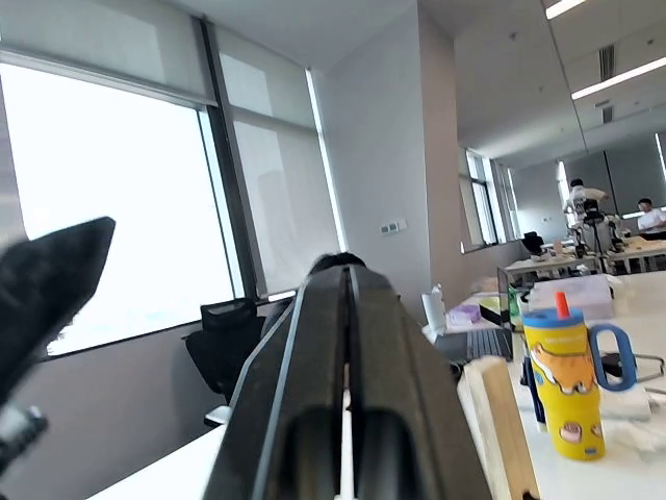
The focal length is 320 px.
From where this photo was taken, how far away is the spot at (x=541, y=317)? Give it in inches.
~19.6 in
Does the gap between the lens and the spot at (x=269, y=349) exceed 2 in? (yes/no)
Yes
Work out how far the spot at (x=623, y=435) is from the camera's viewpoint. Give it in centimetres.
~48.1 cm
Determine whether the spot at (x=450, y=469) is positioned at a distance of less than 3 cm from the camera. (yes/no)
No
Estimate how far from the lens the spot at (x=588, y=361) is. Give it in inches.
~18.2 in
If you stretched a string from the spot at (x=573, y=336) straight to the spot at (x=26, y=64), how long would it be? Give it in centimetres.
~219.2 cm
